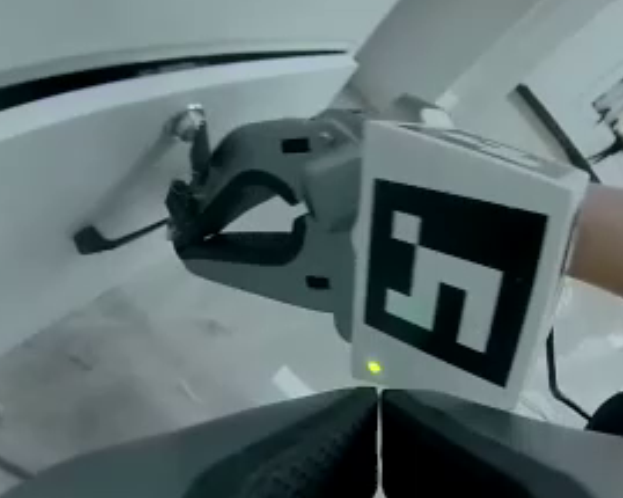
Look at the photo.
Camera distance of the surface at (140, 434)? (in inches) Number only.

11.2

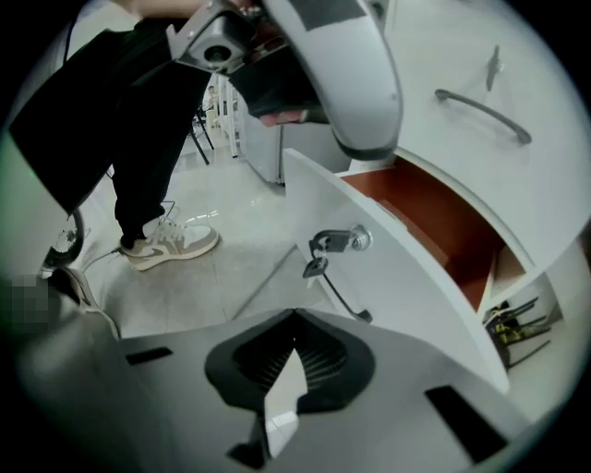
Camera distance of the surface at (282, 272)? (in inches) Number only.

12.3

